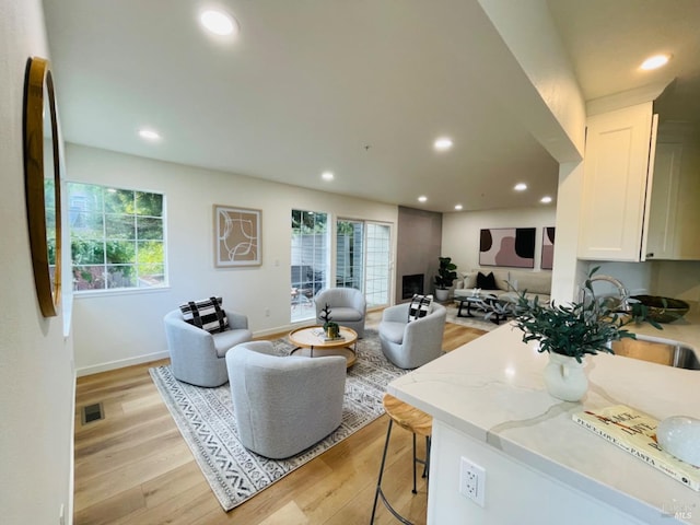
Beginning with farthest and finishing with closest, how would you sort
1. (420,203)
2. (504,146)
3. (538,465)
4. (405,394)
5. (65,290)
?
(420,203) > (504,146) > (65,290) > (405,394) > (538,465)

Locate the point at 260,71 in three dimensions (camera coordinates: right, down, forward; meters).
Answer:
(-0.51, -1.09, 1.64)

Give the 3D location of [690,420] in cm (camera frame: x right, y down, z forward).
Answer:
(79, 37, 66)

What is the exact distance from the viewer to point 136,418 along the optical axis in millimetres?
2314

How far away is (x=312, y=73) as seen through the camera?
165 centimetres

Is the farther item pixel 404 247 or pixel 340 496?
pixel 404 247

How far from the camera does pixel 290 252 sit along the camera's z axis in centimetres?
465

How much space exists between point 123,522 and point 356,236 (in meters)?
4.92

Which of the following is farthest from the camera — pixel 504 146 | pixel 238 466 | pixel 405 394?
pixel 504 146

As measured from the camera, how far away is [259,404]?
183 centimetres

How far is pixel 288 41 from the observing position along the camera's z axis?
4.58ft

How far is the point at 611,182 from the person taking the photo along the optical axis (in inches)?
76.3

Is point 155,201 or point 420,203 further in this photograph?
point 420,203

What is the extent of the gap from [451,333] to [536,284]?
2.55 meters

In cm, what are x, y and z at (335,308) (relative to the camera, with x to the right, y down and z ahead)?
(-22, 69, 425)

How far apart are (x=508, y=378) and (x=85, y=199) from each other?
4.00 m

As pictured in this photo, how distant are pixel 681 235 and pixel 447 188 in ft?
9.55

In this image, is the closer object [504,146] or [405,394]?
[405,394]

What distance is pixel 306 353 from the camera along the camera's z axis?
3.43 m

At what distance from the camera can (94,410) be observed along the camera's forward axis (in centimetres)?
240

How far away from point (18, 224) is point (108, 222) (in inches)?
123

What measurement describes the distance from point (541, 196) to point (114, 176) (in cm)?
639

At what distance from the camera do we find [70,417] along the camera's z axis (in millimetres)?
1889
